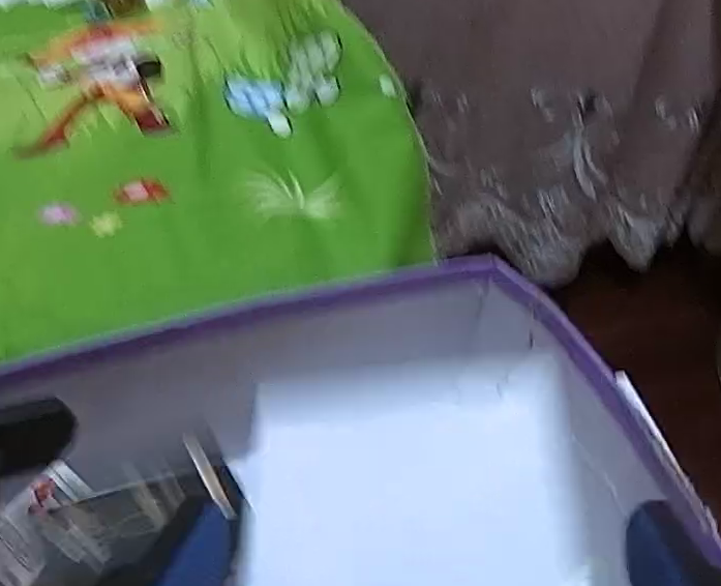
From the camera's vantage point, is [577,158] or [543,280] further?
[543,280]

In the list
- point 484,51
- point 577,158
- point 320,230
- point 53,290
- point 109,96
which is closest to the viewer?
point 53,290

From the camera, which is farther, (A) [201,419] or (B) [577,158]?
(B) [577,158]

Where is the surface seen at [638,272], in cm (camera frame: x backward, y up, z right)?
(-122.8, 4.7, 57.1)

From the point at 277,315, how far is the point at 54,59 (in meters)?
0.402

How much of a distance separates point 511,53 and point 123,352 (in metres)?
0.706

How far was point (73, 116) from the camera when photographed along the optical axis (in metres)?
0.428

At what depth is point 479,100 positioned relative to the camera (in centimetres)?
85.1

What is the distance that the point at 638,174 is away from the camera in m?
0.986

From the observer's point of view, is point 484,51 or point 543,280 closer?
point 484,51

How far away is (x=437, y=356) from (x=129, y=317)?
16.2 centimetres

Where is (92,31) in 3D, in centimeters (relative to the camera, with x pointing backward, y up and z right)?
(-56.2, 26.2, -27.3)

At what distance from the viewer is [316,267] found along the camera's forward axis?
1.036 feet

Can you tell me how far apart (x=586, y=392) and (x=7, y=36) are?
2.119 feet

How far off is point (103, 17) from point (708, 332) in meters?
1.157

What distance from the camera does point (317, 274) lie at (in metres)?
0.312

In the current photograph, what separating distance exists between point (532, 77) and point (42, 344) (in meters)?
0.753

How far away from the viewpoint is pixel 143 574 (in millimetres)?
90

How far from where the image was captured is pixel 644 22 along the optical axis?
29.85 inches

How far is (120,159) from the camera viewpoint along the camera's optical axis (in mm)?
384

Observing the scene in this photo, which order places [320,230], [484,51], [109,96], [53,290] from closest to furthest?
[53,290]
[320,230]
[109,96]
[484,51]

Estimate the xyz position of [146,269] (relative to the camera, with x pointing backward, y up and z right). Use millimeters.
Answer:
(-308, 13, -108)

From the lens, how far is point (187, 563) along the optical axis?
0.098m
